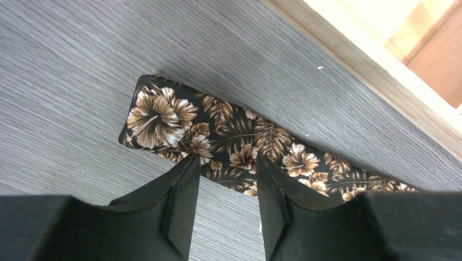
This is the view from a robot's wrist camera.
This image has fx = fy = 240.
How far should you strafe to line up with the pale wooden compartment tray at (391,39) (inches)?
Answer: It's 3.8 inches to the right.
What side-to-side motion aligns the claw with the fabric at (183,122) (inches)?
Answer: Roughly 0.9 inches to the left.
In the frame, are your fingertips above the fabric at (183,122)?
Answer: No.
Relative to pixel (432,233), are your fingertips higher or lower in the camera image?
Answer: The fingertips are higher in the camera image.
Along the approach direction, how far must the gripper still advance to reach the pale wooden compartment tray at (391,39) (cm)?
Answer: Approx. 4.6 centimeters.
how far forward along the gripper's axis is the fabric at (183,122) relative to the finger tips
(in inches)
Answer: About 0.3 inches along the axis.
